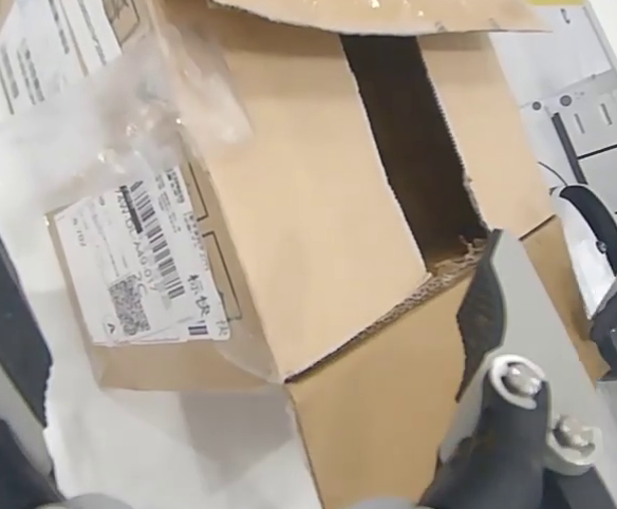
please estimate depth for the point at (x=488, y=488)
Answer in inches. Number only.
3
Compute the depth of the shipping label at (x=145, y=275) in camera coordinates. Answer in inches. Number only.
8
Given the point at (x=109, y=469) and the point at (x=273, y=236), return the one closer to the camera.
point at (x=273, y=236)
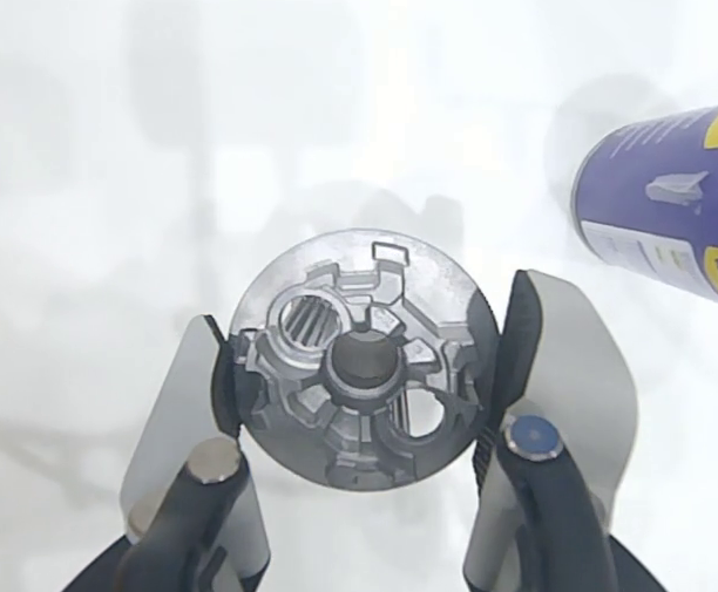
please estimate depth for the point at (x=184, y=77)
Answer in inches. Number only.
7
Compute the depth of the round grey metal disc at (x=360, y=387) in camera coordinates. Answer in inches. Number only.
4
Given the point at (x=664, y=356) and the blue spray can at (x=713, y=226), return the one closer to the camera.
blue spray can at (x=713, y=226)
